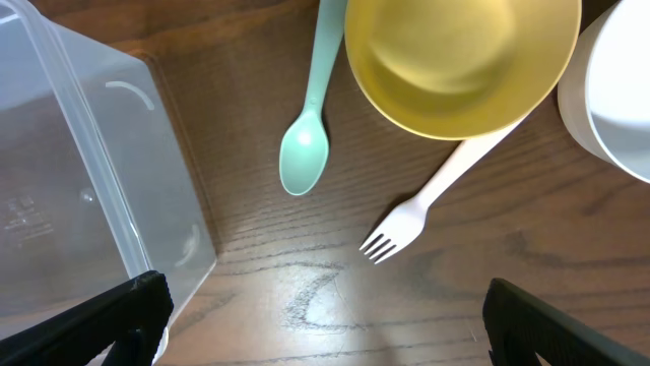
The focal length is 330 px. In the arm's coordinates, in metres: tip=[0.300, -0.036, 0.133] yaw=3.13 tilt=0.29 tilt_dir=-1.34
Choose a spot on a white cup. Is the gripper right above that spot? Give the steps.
White cup: pixel (603, 89)
Going straight down, the gripper lands at: (337, 201)
Error right in the picture ≈ 0.171 m
Error up in the picture ≈ 0.077 m
Picture right, in the arm's axes = (cos(yaw), sin(yaw)) = (cos(3.13), sin(3.13)) = (-1.000, 0.012)
Picture up, in the arm's axes = (-sin(yaw), cos(yaw)) = (-0.012, -1.000)
Move = error right * picture right + error up * picture up = 0.171 * (-1.000, 0.012) + 0.077 * (-0.012, -1.000) = (-0.172, -0.075) m
New position = tip + move = (0.300, -0.036) + (-0.172, -0.075) = (0.128, -0.111) m
Distance to move = sqrt((-0.172)^2 + (-0.075)^2) = 0.188 m
Lined up (within 0.02 m)? 0.188 >= 0.02, so no
